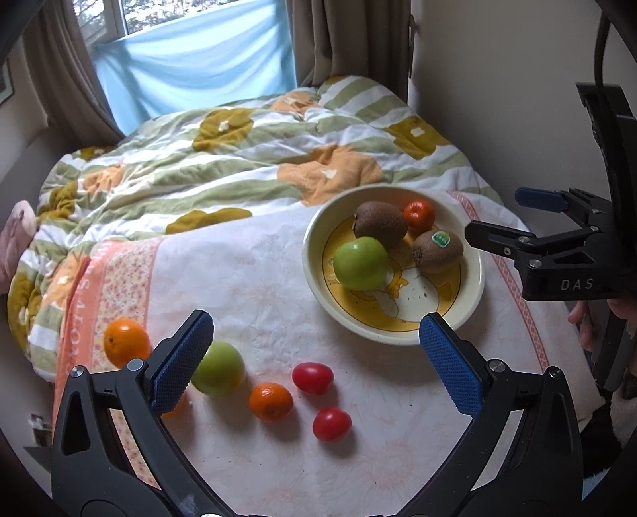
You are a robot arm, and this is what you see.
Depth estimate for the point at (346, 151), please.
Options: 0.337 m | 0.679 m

0.679 m

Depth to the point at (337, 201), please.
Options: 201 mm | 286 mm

286 mm

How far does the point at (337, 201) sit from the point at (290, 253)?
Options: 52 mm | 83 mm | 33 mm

83 mm

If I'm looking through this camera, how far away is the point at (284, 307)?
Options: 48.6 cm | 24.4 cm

24.4 cm

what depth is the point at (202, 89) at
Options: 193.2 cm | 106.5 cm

106.5 cm

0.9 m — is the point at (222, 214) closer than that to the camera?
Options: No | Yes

Yes

